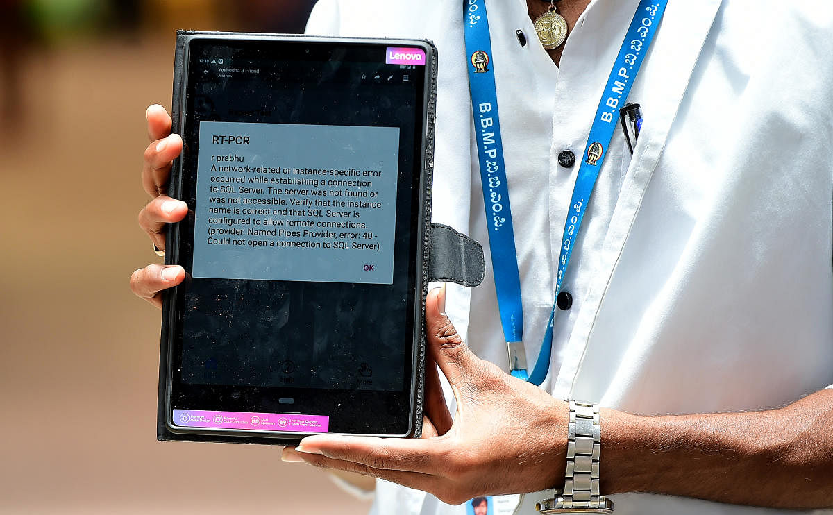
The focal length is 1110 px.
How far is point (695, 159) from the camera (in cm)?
61.8
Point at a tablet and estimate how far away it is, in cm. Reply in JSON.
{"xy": [298, 238], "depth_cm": 55.5}
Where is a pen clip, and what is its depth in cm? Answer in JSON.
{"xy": [632, 121], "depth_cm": 63.0}
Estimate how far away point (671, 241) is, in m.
0.620
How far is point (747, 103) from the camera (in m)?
0.606
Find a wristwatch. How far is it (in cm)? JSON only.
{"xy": [580, 466], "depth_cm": 56.9}
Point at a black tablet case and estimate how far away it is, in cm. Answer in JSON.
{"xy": [433, 254], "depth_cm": 56.3}
